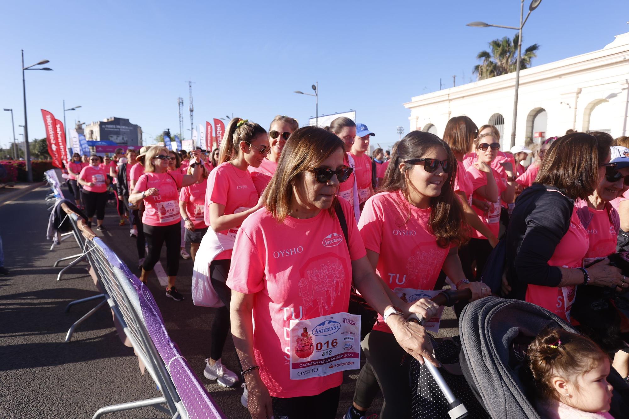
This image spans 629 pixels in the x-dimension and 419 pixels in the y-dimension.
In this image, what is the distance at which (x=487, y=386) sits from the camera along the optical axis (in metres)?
1.35

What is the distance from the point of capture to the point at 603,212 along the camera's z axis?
2430mm

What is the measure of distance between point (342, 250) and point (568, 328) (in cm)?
105

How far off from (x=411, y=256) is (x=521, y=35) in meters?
15.2

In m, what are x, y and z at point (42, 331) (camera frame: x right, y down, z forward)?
(-3.02, 1.35, 4.11)

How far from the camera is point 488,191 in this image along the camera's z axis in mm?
3977

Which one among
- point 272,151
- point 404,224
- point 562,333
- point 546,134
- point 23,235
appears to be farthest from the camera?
point 546,134

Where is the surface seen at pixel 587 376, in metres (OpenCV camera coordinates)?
(1.03, 0.63, 1.40)

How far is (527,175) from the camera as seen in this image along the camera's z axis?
5695 mm

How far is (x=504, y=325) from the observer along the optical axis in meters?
1.60

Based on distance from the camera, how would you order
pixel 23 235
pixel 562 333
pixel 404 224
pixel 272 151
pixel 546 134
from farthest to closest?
1. pixel 546 134
2. pixel 23 235
3. pixel 272 151
4. pixel 404 224
5. pixel 562 333

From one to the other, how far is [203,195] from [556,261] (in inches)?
192

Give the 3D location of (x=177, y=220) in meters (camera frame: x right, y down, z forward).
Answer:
(-1.81, 0.15, 4.89)

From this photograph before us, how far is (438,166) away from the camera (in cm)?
210

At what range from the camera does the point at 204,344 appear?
12.7 ft

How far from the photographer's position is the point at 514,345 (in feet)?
5.25

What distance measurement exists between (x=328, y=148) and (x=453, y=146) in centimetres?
248

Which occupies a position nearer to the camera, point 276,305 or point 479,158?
point 276,305

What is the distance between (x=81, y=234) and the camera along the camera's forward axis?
4.47 m

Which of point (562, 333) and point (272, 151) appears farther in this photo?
point (272, 151)

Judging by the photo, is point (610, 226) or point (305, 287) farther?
point (610, 226)

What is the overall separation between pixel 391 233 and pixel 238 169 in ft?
5.15

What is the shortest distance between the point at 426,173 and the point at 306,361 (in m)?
1.20
